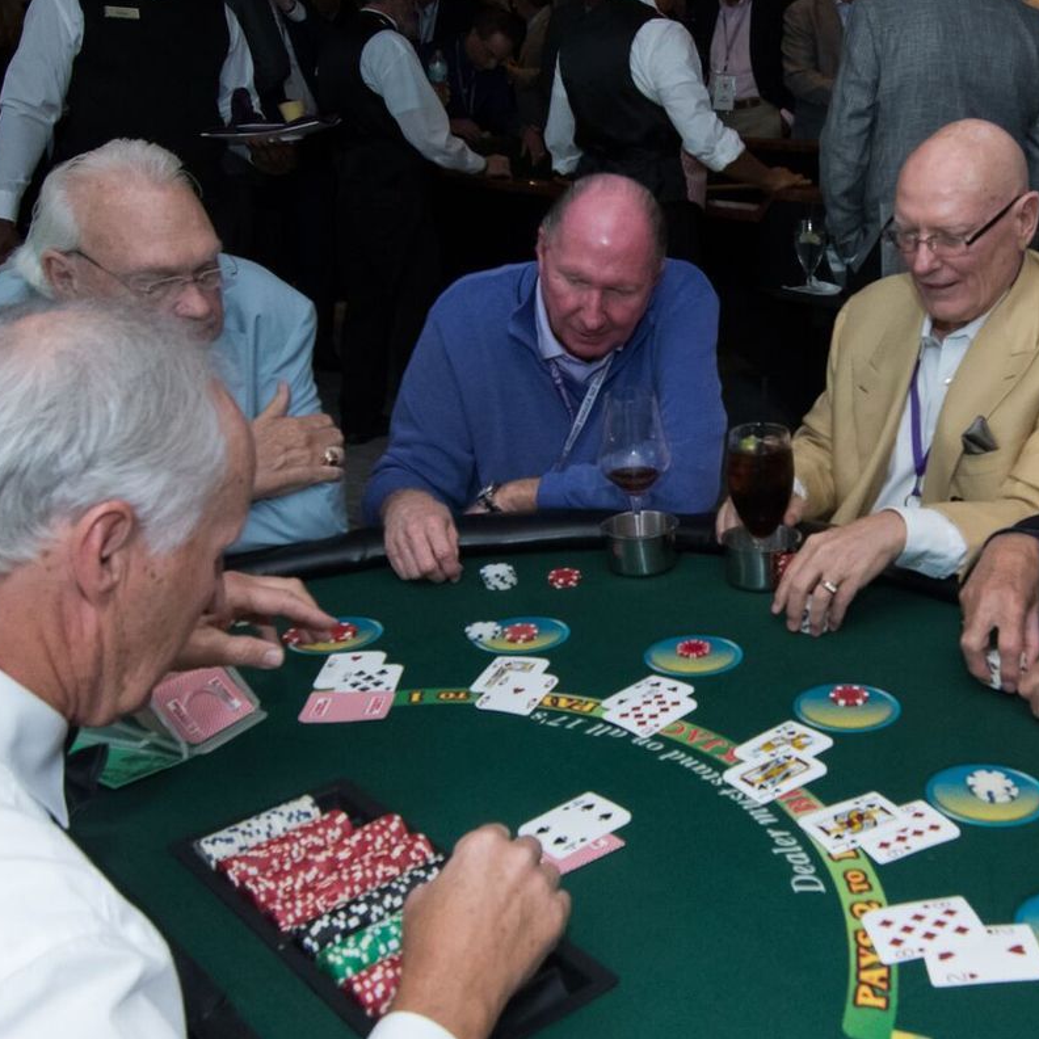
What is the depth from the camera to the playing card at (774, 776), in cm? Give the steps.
Edge pixels: (735, 789), (821, 761)
Real span across the view ≈ 9.8 cm
Span in the image = √((821 − 735)² + (789 − 761)²) = 90 px
Focal length ≈ 1510 px
Depth = focal length × real span ÷ span in the image = 1510 × 9.8 ÷ 90 = 164.4 cm
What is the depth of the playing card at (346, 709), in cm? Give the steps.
Edge pixels: (301, 708), (392, 705)
Real span across the view ≈ 11.1 cm
Span in the image = √((392 − 301)² + (708 − 705)²) = 91 px
Depth = focal length × real span ÷ span in the image = 1510 × 11.1 ÷ 91 = 184.2 cm
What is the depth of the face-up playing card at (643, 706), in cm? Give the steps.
Edge pixels: (613, 724), (689, 685)
Real span across the view ≈ 10.2 cm
Span in the image = √((689 − 613)² + (724 − 685)²) = 85 px
Depth = focal length × real span ÷ span in the image = 1510 × 10.2 ÷ 85 = 181.2 cm
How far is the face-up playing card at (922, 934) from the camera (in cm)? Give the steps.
Edge pixels: (869, 942), (978, 914)
Real span across the view ≈ 10.1 cm
Span in the image = √((978 − 869)² + (942 − 914)²) = 113 px
Depth = focal length × real span ÷ span in the image = 1510 × 10.1 ÷ 113 = 135.0 cm
